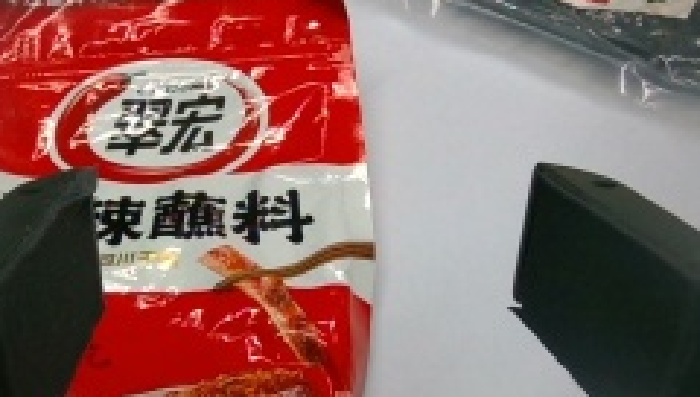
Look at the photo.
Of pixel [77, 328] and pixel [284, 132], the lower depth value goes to pixel [77, 328].
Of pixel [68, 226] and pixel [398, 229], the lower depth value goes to pixel [68, 226].
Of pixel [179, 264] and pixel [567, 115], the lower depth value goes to pixel [179, 264].
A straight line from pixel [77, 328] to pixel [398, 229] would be 15.0 centimetres long.
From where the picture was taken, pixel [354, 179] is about 22.7 centimetres away.
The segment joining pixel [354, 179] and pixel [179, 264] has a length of 7.1 centimetres.
